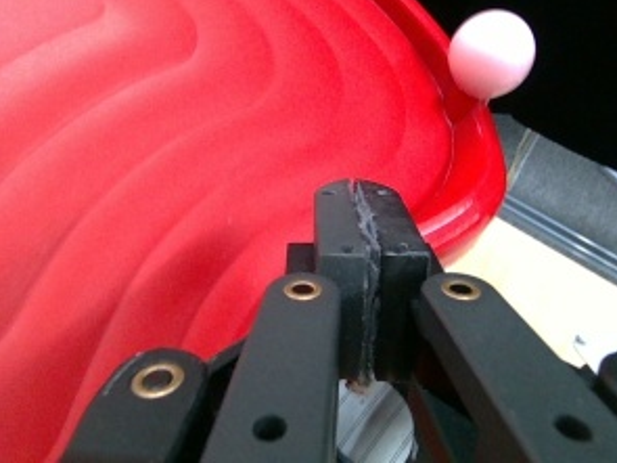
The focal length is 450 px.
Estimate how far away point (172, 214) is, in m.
0.125
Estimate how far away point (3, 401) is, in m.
0.096
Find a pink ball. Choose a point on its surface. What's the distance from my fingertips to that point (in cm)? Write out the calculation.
Where the fingertips would meet: pixel (348, 237), depth ≈ 11.2 cm
Pink ball: pixel (494, 55), depth ≈ 16.6 cm
Ahead = object depth − fingertip depth = 16.6 − 11.2 = 5.4 cm
Right of the fingertips ≈ 5.9 cm
Down from the fingertips ≈ -6.4 cm
Distance = √(ahead² + right² + down²) = √(5.4² + 5.9² + (-6.4)²) = 10.2 cm
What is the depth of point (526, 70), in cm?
16.8
